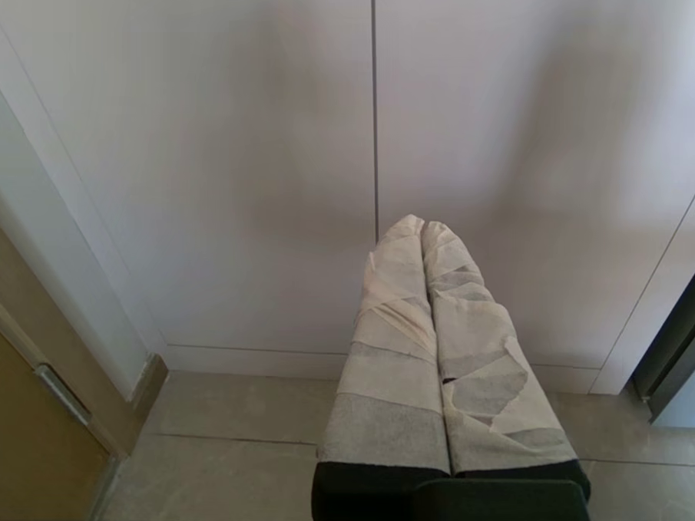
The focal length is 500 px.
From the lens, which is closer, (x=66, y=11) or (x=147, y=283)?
(x=66, y=11)

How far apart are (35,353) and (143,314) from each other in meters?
0.26

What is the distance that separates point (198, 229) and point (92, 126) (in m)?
0.21

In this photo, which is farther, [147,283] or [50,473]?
[147,283]

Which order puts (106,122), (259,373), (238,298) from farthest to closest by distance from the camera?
(259,373)
(238,298)
(106,122)

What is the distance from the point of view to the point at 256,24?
60.3cm

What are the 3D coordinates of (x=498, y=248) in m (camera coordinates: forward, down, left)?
(0.814, -0.019, -0.243)

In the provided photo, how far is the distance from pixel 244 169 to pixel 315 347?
43.7 cm

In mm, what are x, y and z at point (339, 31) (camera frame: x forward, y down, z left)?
(598, -269, 9)

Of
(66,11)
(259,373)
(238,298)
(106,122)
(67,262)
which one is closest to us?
(66,11)

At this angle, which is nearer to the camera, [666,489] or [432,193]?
[432,193]

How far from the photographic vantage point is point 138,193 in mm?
795

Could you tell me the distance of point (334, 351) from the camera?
105.5cm

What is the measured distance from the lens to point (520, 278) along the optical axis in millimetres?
855

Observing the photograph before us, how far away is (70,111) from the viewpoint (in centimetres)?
70.3

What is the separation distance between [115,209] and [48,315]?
0.19 meters

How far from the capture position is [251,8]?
58.9 cm

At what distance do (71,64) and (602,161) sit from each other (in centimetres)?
70.4

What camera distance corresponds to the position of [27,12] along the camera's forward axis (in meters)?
0.61

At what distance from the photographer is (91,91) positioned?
681 mm

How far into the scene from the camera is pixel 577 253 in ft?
2.64

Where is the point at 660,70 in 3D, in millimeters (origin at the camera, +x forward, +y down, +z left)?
(588, -227, -372)

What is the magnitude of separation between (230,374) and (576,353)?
0.74 meters
